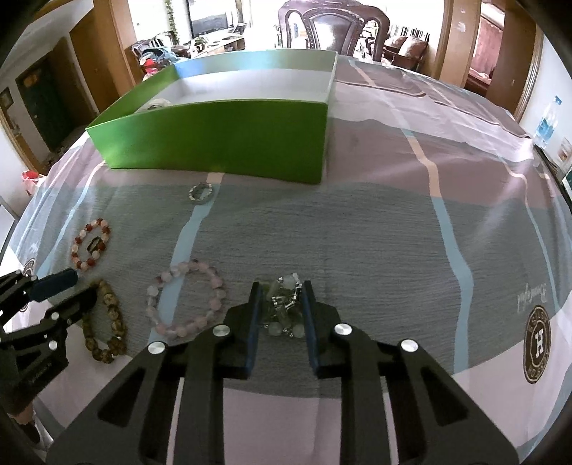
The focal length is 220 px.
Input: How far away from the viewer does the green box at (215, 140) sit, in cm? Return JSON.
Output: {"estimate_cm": 15.8}
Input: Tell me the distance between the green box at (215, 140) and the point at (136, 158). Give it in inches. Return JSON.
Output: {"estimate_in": 4.4}
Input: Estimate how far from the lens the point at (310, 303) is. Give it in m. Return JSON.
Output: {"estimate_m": 0.099}
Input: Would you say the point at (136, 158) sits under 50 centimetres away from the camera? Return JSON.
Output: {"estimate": true}
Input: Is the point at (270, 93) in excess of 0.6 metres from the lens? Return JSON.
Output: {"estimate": false}
